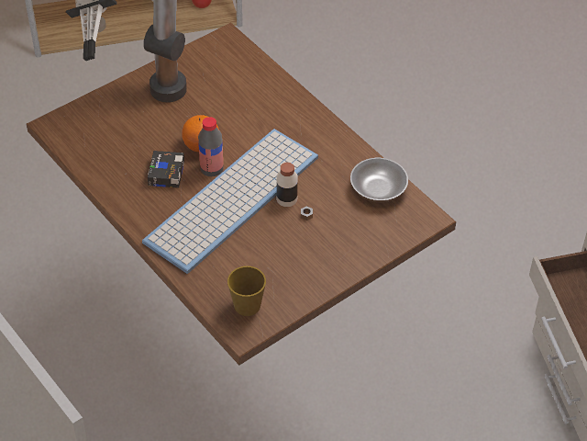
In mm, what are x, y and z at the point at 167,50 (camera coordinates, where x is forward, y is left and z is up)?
(2925, 283, 382)

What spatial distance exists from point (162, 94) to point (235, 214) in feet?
1.306

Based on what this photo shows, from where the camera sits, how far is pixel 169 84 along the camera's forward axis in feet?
9.921

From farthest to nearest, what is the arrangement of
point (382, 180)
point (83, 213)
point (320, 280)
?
point (83, 213), point (382, 180), point (320, 280)

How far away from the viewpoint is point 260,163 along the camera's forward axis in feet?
9.507

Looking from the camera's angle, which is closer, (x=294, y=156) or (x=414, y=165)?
(x=294, y=156)

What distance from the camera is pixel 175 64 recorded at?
117.99 inches

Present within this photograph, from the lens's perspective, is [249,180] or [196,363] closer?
[249,180]

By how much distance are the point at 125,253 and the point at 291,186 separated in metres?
1.250

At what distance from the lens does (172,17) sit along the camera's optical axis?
2.897m

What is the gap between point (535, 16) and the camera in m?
4.655

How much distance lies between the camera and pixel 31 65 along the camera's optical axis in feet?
14.632

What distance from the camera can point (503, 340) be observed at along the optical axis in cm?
372.4

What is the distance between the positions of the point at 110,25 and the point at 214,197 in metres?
1.919

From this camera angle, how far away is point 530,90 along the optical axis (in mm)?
4403

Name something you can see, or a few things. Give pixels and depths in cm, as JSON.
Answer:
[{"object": "keyboard", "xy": [227, 201], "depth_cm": 282.3}]

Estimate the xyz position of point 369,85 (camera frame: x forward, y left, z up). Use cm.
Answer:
(441.0, -25.6, 45.5)

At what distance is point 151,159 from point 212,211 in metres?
0.200
